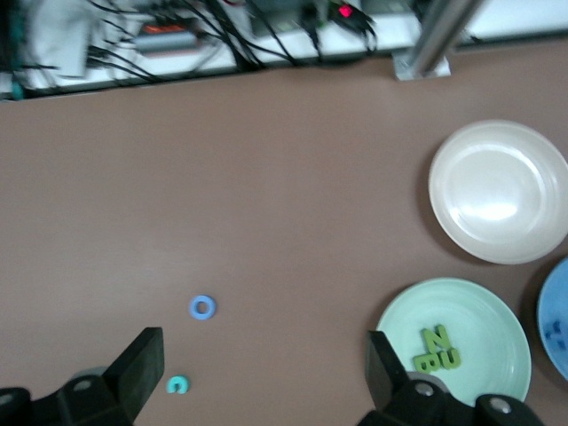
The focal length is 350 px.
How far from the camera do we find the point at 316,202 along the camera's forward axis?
1.548ft

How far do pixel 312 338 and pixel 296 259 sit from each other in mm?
104

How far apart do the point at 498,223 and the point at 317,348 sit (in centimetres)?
29.3

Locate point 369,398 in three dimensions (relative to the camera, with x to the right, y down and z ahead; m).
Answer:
(0.106, 0.231, 0.436)

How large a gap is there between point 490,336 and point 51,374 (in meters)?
0.57

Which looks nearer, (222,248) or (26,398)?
(26,398)

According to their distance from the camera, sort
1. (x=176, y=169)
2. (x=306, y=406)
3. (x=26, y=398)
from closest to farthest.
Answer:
(x=26, y=398) → (x=306, y=406) → (x=176, y=169)

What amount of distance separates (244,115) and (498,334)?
0.44 meters

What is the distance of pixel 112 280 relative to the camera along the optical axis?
18.30 inches

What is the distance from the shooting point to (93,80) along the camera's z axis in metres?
0.51

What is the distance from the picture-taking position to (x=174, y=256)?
46.7 centimetres

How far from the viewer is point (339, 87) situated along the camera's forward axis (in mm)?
494

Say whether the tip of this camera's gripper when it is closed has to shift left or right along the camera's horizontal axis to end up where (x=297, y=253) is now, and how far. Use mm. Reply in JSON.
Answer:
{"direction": "right", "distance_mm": 25}

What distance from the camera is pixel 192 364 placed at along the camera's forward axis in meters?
0.45

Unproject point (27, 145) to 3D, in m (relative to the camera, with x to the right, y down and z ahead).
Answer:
(-0.377, -0.104, 0.495)

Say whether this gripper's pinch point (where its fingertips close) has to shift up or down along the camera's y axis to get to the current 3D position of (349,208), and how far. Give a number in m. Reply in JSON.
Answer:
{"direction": "up", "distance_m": 0.074}

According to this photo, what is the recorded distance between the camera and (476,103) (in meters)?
0.48

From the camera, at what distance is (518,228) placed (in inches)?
17.84

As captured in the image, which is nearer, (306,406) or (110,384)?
(110,384)

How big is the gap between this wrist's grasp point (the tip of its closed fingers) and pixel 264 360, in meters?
0.31

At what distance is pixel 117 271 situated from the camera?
466 millimetres

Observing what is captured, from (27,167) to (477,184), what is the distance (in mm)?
633

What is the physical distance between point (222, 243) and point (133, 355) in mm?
341

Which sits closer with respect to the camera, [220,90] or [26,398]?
[26,398]

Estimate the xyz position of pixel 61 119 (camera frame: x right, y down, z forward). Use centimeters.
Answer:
(-33.0, -14.3, 49.9)

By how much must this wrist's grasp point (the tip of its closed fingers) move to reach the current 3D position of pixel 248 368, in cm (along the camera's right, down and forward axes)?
(-4.0, 13.5, 28.0)

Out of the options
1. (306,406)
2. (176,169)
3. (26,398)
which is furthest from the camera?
(176,169)
